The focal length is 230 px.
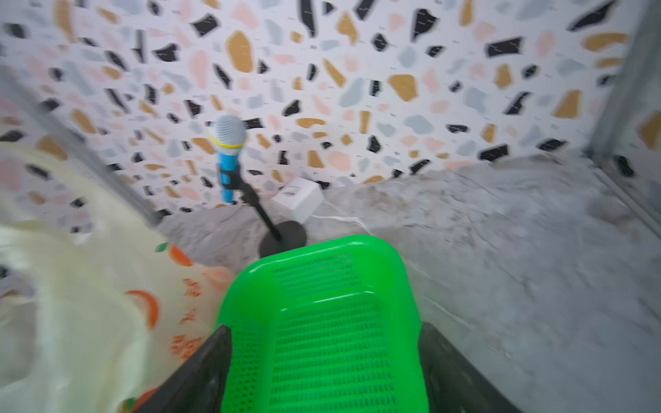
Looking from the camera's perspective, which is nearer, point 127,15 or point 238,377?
point 238,377

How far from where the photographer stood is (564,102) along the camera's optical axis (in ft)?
1.375

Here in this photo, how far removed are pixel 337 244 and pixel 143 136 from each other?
61.1cm

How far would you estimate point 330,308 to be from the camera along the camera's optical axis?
38.4 cm

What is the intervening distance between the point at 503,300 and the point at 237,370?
14.66 inches

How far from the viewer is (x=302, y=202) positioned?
0.532 metres

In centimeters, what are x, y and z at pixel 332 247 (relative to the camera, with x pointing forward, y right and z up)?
(35.2, 1.0, -6.3)

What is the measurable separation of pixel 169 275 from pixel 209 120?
0.384 meters

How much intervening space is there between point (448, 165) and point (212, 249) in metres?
0.611

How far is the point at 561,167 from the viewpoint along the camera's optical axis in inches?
16.79

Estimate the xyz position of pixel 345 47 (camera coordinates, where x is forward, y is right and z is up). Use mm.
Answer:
(422, 36, 267)

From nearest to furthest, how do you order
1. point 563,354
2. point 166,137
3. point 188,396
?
point 188,396 → point 563,354 → point 166,137

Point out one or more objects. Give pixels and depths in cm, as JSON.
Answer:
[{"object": "green basket", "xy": [322, 246], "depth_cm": 35.7}]

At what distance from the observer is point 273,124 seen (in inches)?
21.36

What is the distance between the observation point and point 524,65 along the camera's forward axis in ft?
1.300

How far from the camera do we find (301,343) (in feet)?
1.183

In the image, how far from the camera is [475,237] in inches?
15.26

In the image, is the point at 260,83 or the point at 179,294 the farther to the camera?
the point at 260,83
